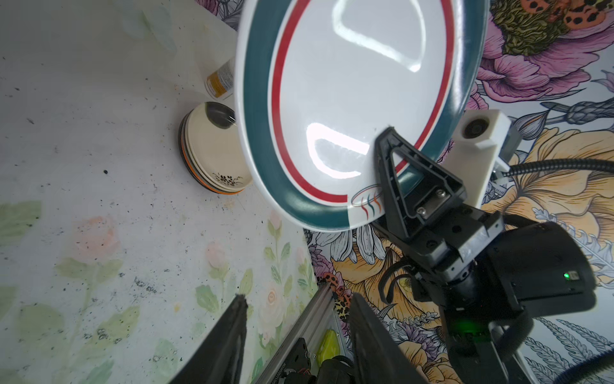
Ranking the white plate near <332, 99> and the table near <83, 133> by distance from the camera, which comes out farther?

The table.

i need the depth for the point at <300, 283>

555 mm.

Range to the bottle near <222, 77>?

409 mm.

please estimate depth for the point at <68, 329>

205 mm.

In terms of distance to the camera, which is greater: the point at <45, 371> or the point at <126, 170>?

The point at <126, 170>.

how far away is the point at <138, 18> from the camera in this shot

342 mm.

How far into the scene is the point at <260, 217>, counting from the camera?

483 mm.

